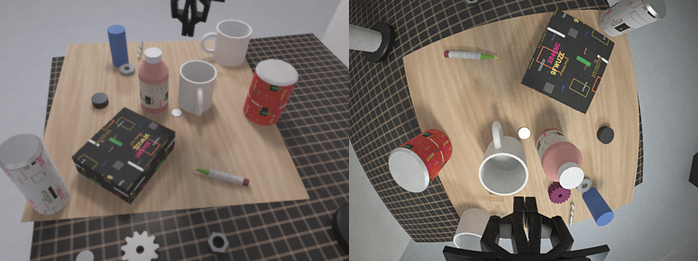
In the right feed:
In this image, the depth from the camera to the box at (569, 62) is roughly 22.4 cm.
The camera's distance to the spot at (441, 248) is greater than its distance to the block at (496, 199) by 114.1 cm.
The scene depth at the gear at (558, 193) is 30.7 cm.
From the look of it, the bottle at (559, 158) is 20.0 cm from the camera.
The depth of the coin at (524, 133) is 29.3 cm.
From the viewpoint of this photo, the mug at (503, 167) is 30.7 cm away.
